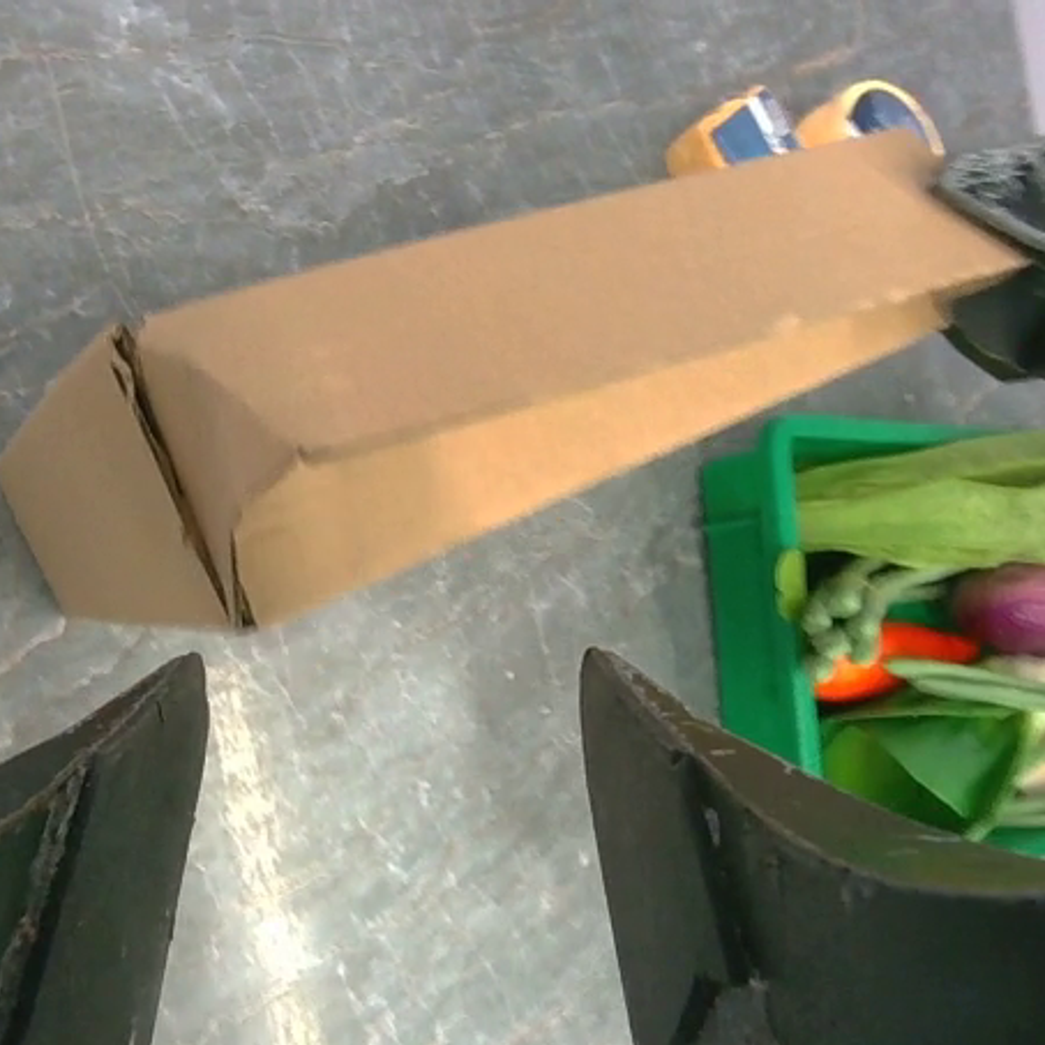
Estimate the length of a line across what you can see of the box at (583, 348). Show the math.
True span ≈ 30.4 cm
Endpoints: (23, 530), (969, 224)
Apparent span = √((969 − 23)² + (530 − 224)²) = 994 px
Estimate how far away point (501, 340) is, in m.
0.173
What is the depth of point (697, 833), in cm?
9.1
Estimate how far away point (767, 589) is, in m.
0.427
